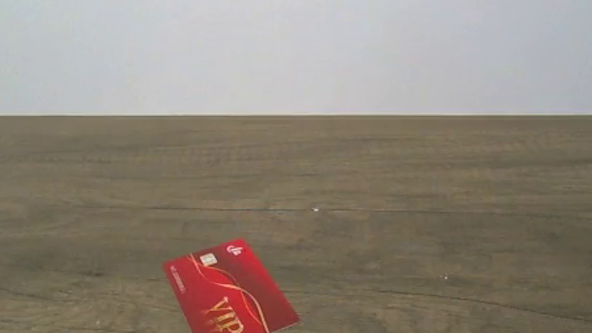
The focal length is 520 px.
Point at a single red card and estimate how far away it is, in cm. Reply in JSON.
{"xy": [230, 296], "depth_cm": 29.1}
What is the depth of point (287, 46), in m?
0.47
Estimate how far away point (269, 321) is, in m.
0.27
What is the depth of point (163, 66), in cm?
49.9
